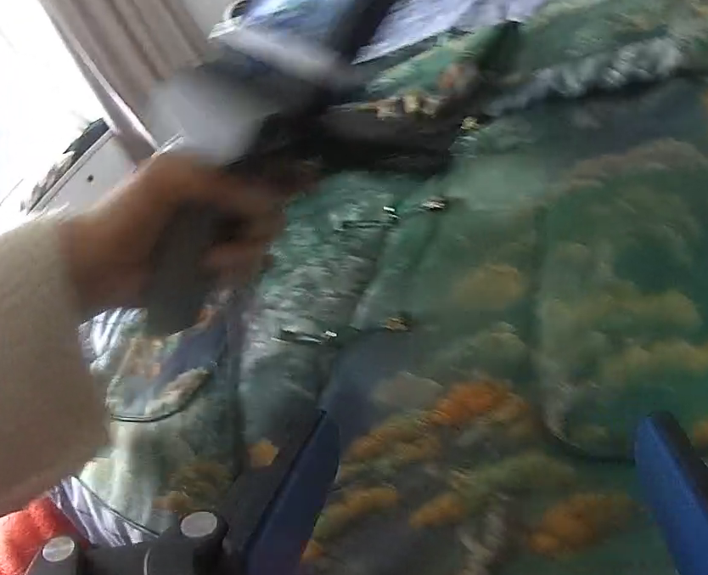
Please compare pixel (593, 25) and pixel (95, 67) and say which is nearer to the camera.
I'd say pixel (593, 25).
Which object lies further away from the lens, pixel (298, 499) or pixel (201, 119)?
Pixel (201, 119), by depth.
Can you tell how much farther the camera is from pixel (494, 241) than from pixel (450, 415)?
Something like 5.5cm.
Depth reading at pixel (559, 127)?
I'd estimate 30.1cm.
Distance, pixel (201, 119) to pixel (298, 499)?
About 18.3cm apart.
